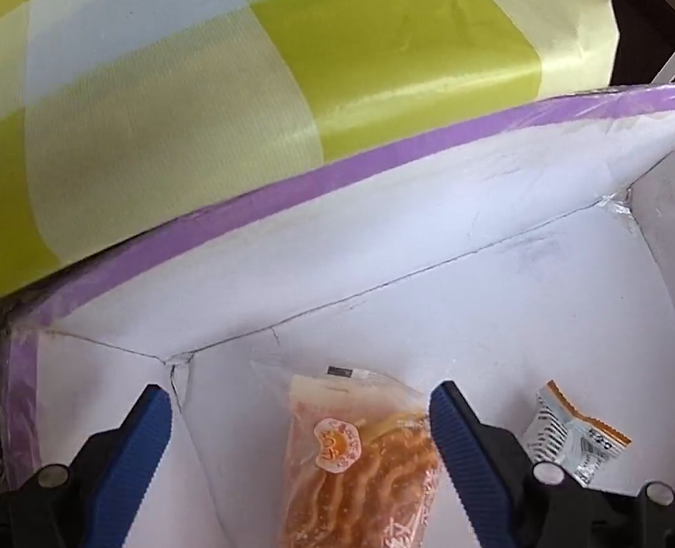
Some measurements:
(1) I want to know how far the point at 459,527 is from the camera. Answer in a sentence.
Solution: The distance from the camera to the point at 459,527 is 16.6 cm.
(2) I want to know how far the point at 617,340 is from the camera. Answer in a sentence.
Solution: The distance from the camera to the point at 617,340 is 19.7 cm.
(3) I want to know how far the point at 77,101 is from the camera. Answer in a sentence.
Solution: The distance from the camera to the point at 77,101 is 7.1 cm.
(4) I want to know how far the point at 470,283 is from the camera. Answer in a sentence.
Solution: The distance from the camera to the point at 470,283 is 20.5 cm.
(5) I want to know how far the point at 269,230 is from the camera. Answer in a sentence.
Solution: The distance from the camera to the point at 269,230 is 10.6 cm.
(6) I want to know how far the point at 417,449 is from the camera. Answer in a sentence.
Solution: The distance from the camera to the point at 417,449 is 14.0 cm.
